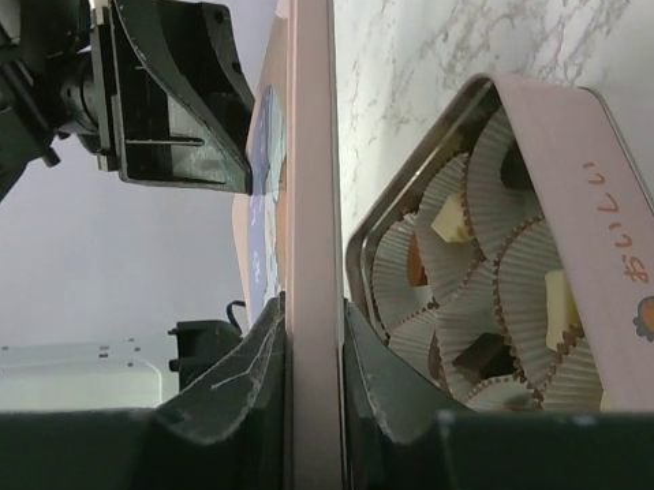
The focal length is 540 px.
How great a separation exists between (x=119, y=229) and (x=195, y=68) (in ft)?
1.718

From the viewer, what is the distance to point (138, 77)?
283 mm

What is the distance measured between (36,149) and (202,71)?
0.134 metres

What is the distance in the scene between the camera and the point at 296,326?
111 millimetres

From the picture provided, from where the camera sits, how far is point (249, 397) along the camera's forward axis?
0.082 meters

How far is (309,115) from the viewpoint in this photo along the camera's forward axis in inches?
5.36

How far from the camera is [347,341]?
0.112m

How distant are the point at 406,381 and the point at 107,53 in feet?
0.893

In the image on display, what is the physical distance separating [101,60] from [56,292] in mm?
585

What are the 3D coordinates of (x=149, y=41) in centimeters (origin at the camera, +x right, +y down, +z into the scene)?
(-9.2, -10.5, 27.3)

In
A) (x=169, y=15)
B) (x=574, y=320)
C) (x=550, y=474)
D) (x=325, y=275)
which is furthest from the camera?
(x=169, y=15)

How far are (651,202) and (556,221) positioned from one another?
0.055 m

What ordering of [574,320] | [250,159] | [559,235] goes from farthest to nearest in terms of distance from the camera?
[250,159], [574,320], [559,235]

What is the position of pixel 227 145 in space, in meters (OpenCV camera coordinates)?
(-0.049, -0.049, 0.263)

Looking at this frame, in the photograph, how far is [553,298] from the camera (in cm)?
22.7

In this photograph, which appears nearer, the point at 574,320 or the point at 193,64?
the point at 574,320

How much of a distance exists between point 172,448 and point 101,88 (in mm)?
296

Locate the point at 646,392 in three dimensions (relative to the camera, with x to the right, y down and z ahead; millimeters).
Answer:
(100, 46, 166)

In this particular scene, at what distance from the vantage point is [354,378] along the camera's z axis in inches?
3.61

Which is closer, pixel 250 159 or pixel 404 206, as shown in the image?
pixel 250 159

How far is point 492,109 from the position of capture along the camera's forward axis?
10.23 inches

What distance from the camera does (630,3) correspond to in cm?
22.5

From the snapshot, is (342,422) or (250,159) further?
(250,159)
